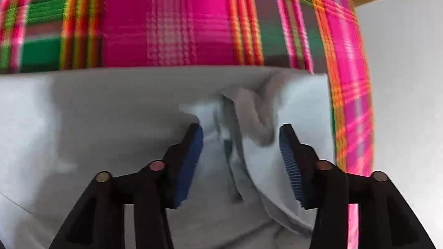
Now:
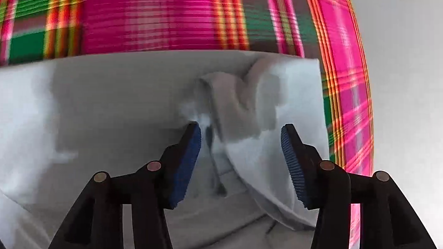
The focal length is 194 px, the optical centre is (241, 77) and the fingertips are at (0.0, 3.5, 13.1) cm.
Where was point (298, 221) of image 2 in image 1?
[304, 228]
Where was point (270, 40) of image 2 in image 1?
[282, 55]
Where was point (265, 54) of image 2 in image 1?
[279, 70]
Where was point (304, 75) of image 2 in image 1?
[313, 90]
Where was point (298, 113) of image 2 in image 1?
[308, 126]
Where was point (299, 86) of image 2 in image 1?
[309, 101]
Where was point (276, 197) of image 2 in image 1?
[283, 203]
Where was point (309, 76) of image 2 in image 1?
[318, 91]
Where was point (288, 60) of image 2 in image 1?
[300, 76]
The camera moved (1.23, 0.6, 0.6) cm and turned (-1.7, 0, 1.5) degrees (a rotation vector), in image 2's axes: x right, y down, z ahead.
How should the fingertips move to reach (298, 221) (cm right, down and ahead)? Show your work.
Match in image 1: (304, 228)
Lens distortion: too large to triangulate
Depth ≈ 13.7 cm
Right of the camera ≈ 5.2 cm
Down from the camera ≈ 13.4 cm
From the fingertips = (right, down, depth) − fingertips = (5.2, 13.4, 13.7) − (0.0, 3.5, 13.1) = (5.2, 9.9, 0.6) cm
Would the fingertips close on that exact spot? no
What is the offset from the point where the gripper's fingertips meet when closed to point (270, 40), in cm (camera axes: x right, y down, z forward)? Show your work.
Match in image 1: (282, 55)
Lens distortion: too large to triangulate
Depth ≈ 17.5 cm
Right of the camera = (x − centre x) × depth / focal length = (270 − 241) × 17.5 / 194 = 2.6 cm
Down from the camera = (y − centre y) × depth / focal length = (40 − 77) × 17.5 / 194 = -3.3 cm
From the fingertips = (right, down, depth) − fingertips = (2.6, -3.3, 17.5) − (0.0, 3.5, 13.1) = (2.6, -6.8, 4.4) cm
Would the fingertips close on that exact spot? no
